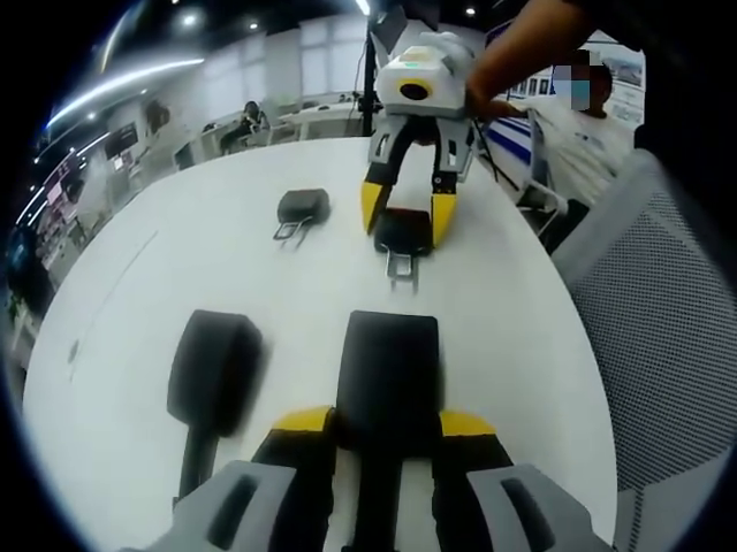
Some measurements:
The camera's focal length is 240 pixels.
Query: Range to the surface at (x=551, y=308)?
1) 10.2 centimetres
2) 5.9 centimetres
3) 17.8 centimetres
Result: 3) 17.8 centimetres
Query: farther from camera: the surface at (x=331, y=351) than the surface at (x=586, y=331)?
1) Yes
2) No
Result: 2) No
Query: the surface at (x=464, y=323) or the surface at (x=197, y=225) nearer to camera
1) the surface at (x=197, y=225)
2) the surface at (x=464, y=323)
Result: 2) the surface at (x=464, y=323)
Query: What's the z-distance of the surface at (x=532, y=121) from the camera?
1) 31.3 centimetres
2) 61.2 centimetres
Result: 2) 61.2 centimetres
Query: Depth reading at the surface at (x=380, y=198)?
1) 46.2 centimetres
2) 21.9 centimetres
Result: 2) 21.9 centimetres
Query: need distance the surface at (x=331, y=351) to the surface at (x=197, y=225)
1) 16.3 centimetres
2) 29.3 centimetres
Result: 2) 29.3 centimetres
